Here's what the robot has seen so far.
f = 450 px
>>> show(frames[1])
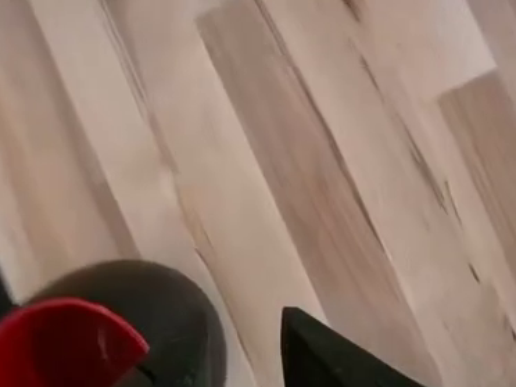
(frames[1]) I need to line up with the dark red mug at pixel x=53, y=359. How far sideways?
Left: 91 mm.
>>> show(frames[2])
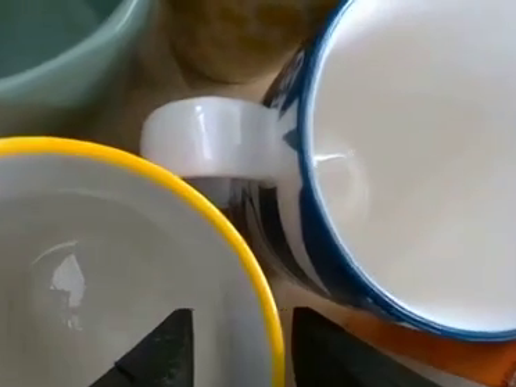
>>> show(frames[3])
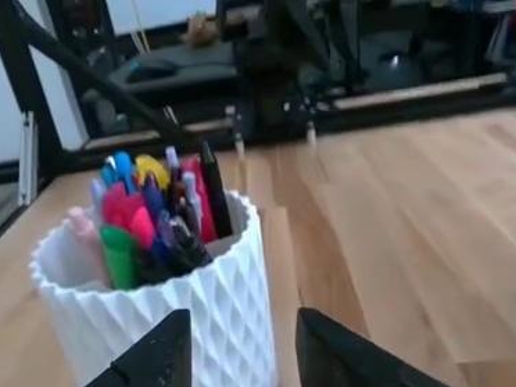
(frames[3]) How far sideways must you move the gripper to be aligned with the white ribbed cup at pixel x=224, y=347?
Left: 2 mm.
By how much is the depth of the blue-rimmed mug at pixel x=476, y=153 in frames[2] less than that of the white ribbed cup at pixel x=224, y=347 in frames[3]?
118 mm.
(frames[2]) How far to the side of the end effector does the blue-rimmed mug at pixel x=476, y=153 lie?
Right: 46 mm.
